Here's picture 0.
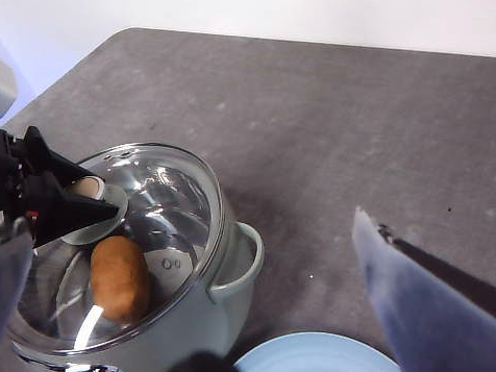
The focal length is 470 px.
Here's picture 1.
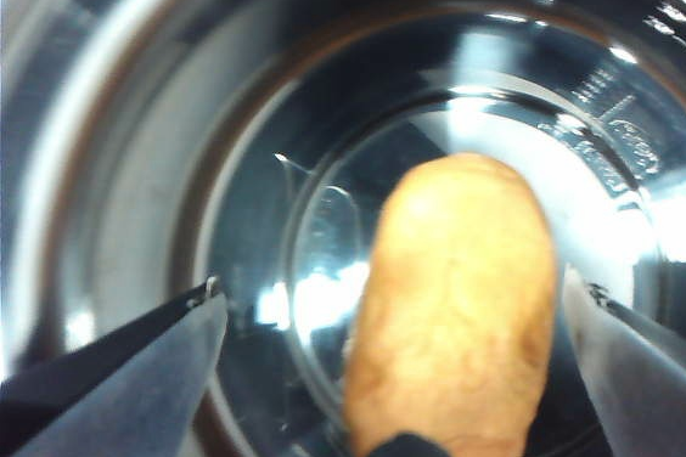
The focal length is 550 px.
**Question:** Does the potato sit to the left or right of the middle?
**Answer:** right

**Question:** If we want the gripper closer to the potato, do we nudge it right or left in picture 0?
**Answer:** left

